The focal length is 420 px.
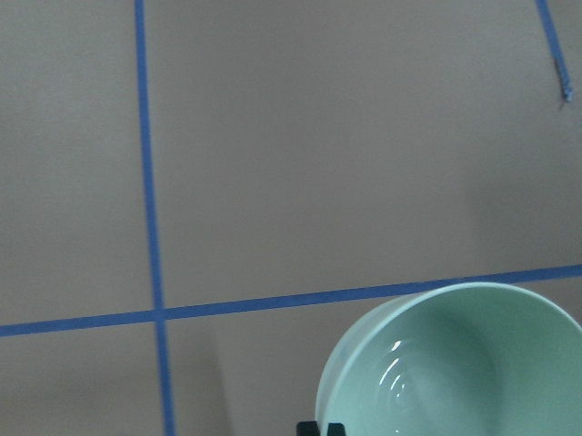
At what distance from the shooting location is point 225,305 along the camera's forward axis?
385 millimetres

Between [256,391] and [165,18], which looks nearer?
[256,391]

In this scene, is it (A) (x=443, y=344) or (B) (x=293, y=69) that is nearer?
(A) (x=443, y=344)

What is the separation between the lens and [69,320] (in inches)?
15.83

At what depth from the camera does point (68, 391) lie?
39.1 cm

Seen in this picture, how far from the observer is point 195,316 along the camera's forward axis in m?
0.39

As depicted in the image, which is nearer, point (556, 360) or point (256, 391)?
point (556, 360)

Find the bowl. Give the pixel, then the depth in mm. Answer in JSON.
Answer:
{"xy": [456, 363], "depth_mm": 216}

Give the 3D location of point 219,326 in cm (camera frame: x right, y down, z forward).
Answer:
(-6.5, 9.6, 38.3)

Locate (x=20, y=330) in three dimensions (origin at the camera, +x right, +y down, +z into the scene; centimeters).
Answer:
(-26.1, 10.6, 40.6)

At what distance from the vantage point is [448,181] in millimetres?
377

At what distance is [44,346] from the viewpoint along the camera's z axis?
1.315 ft

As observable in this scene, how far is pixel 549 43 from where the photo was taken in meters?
0.39

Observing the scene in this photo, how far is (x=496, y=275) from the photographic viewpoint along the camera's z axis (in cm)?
35.8

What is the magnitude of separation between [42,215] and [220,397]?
25.2 centimetres

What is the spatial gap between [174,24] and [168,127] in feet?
0.37

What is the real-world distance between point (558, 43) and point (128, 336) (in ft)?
1.57

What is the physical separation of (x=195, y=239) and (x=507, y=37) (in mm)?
347
